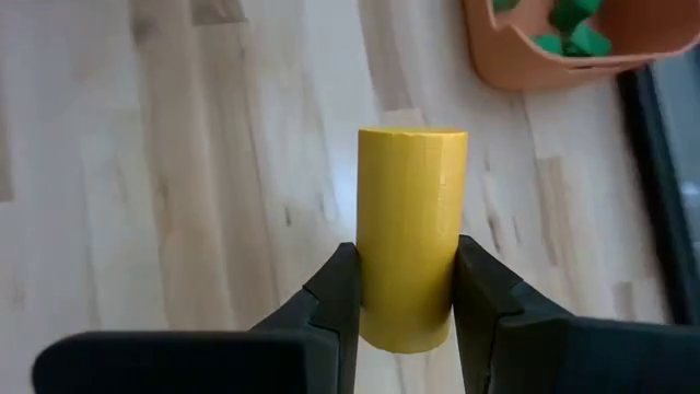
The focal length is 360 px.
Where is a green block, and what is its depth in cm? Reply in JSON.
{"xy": [570, 15], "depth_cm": 29.3}
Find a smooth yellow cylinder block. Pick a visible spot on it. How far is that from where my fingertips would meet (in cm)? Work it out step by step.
Where the fingertips would meet: at (391, 259), depth ≈ 10.9 cm
Smooth yellow cylinder block: at (411, 167), depth ≈ 8.5 cm
Forward = object depth − fingertip depth = 8.5 − 10.9 = -2.4 cm
Right of the fingertips ≈ 0.3 cm
Down from the fingertips ≈ -2.6 cm
Straight-line distance = √(forward² + right² + down²) = √((-2.4)² + 0.3² + (-2.6)²) = 3.6 cm
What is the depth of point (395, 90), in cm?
28.6
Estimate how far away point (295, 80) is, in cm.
27.6
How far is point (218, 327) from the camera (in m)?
0.251
